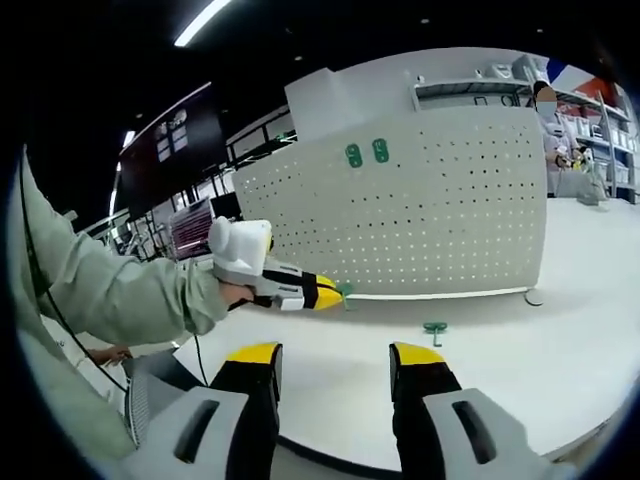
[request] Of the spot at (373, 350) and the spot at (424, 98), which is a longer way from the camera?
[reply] spot at (424, 98)
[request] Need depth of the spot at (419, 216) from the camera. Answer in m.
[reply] 0.36
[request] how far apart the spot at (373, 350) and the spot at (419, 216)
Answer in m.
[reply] 0.25
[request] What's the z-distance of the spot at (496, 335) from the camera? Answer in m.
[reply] 0.26
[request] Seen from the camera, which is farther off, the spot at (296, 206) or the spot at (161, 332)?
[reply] spot at (296, 206)
